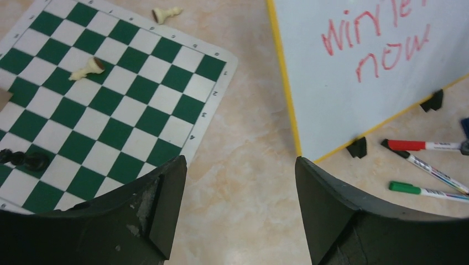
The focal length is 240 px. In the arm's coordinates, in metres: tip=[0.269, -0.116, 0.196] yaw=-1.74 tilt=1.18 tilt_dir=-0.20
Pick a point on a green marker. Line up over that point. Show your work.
Green marker: pixel (401, 187)
Spot straight below the gripper: (228, 187)
Gap right in the picture ≈ 0.239 m
Gap up in the picture ≈ 0.001 m
Picture right, in the arm's axes = (cos(yaw), sin(yaw)) = (cos(-1.74), sin(-1.74)) = (-0.168, -0.986)
Picture up, in the arm's axes = (-sin(yaw), cos(yaw)) = (0.986, -0.168)
Move = gap right × picture right + gap up × picture up = 0.239 × (-0.168, -0.986) + 0.001 × (0.986, -0.168) = (-0.039, -0.236) m
Target = tip + move = (0.269, -0.116) + (-0.039, -0.236) = (0.230, -0.352) m
Distance to move = √((-0.039)² + (-0.236)²) = 0.239 m
Lined up already (within 0.02 m)? 0.239 ≥ 0.02, so no
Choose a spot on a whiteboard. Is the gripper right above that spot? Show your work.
Whiteboard: pixel (362, 72)
Spot straight below the gripper: (228, 187)
Gap right in the picture ≈ 0.151 m
Gap up in the picture ≈ 0.125 m
Picture right, in the arm's axes = (cos(yaw), sin(yaw)) = (cos(-1.74), sin(-1.74)) = (-0.168, -0.986)
Picture up, in the arm's axes = (-sin(yaw), cos(yaw)) = (0.986, -0.168)
Move = gap right × picture right + gap up × picture up = 0.151 × (-0.168, -0.986) + 0.125 × (0.986, -0.168) = (0.098, -0.170) m
Target = tip + move = (0.269, -0.116) + (0.098, -0.170) = (0.367, -0.286) m
Distance to move = √(0.098² + (-0.170)²) = 0.196 m
Lined up (within 0.02 m)? 0.196 ≥ 0.02, so no
